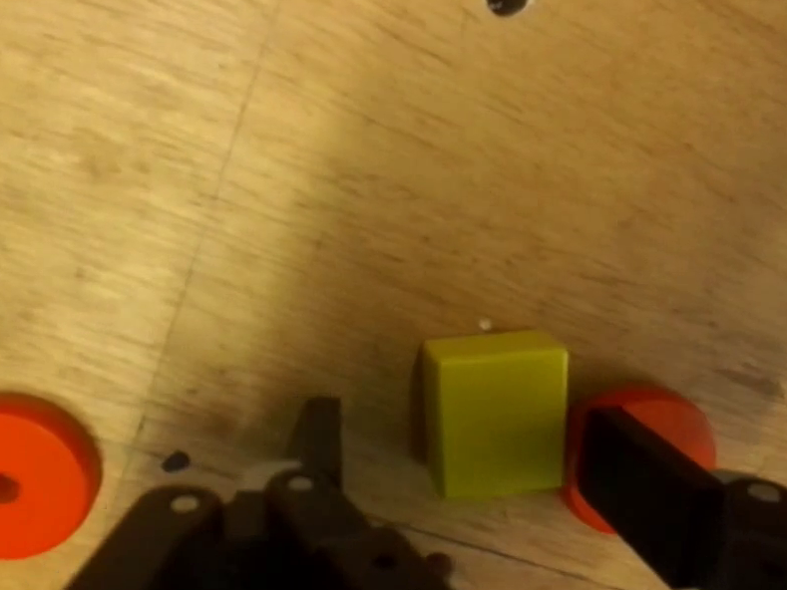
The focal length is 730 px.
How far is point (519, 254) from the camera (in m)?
0.158
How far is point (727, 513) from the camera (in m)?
0.116
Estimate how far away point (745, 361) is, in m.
0.171
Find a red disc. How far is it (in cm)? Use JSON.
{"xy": [8, 457], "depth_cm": 15.3}
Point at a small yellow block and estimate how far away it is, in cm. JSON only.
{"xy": [496, 375], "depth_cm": 14.9}
